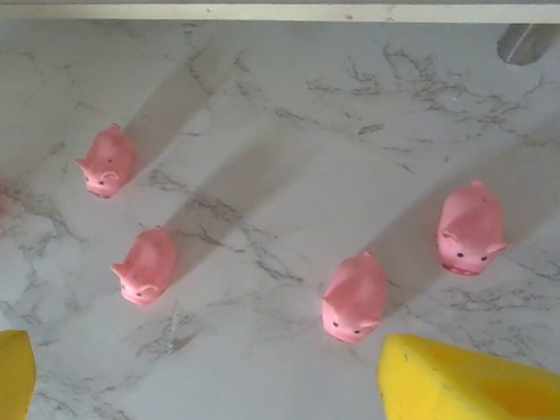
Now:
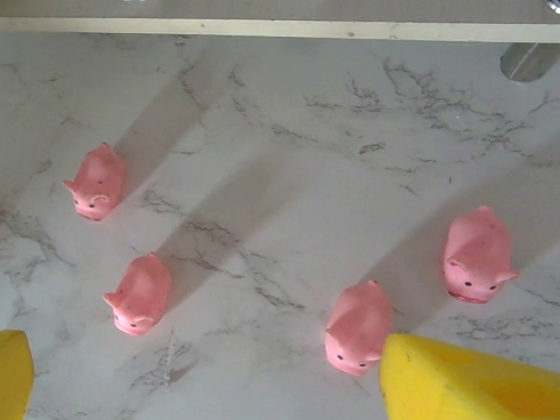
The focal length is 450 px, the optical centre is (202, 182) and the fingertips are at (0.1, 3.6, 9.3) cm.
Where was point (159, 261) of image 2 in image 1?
[164, 235]
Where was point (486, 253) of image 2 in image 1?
[478, 225]
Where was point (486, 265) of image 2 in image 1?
[478, 236]
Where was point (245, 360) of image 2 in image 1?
[246, 330]
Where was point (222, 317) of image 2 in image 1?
[225, 289]
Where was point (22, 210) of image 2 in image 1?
[35, 189]
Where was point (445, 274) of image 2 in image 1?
[438, 247]
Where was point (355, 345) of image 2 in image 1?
[350, 312]
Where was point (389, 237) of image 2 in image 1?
[386, 213]
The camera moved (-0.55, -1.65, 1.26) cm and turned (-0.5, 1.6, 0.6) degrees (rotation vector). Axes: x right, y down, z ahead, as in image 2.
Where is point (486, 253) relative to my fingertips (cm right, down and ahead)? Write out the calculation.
Same point in image 1: (478, 225)
Lens distortion: small
With the camera's turn undone = (478, 225) rotated by (0.5, -1.6, -0.6) degrees = (461, 218)
Shift in y = 218 - 253 = -35 px
Pixels from centre = 218 - 182 = 36 px
Depth = (focal length * move down - pixels from centre * move ahead) / shift = (450 * (-1.65) - 36 * 1.26) / (-35) = (-742.5 - 45.36) / (-35) = -787.86 / (-35) = 22.5 cm
Right of the camera = (x - centre x) * depth / focal length = (486 - 202) * 22.5 / 450 = 14.2 cm
Down from the camera = (y - centre y) * depth / focal length = (253 - 182) * 22.5 / 450 = 3.5 cm
From the fingertips = (right, down, depth) - fingertips = (14.2, 3.5, 22.5) - (0.1, 3.6, 9.3) = (14.1, -0.1, 13.2) cm
Between the fingers? no
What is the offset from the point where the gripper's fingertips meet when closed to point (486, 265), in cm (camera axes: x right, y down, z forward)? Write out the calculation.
Same point in image 1: (478, 236)
Lens distortion: small
With the camera's turn undone = (478, 236) rotated by (0.5, -1.6, -0.6) degrees = (461, 228)
Shift in y = 228 - 265 = -37 px
Pixels from centre = 228 - 182 = 46 px
Depth = (focal length * move down - pixels from centre * move ahead) / shift = (450 * (-1.65) - 46 * 1.26) / (-37) = (-742.5 - 57.96) / (-37) = -800.46 / (-37) = 21.6 cm
Right of the camera ≈ 13.8 cm
Down from the camera ≈ 4.0 cm
From the fingertips = (right, down, depth) - fingertips = (13.8, 4.0, 21.6) - (0.1, 3.6, 9.3) = (13.7, 0.4, 12.3) cm
Between the fingers? no
